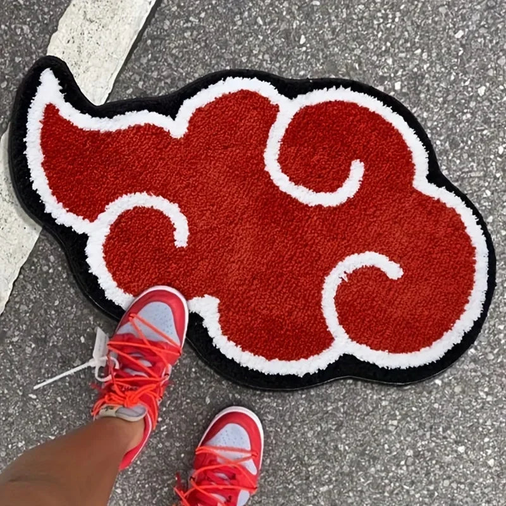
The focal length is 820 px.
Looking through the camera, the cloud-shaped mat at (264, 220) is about 126.9cm away.
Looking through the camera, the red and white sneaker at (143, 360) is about 125.8cm away.
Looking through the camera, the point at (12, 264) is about 128.2cm away.
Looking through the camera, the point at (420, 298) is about 126.9cm away.
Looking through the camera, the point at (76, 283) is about 128.0cm away.
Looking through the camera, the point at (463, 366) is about 127.6cm away.
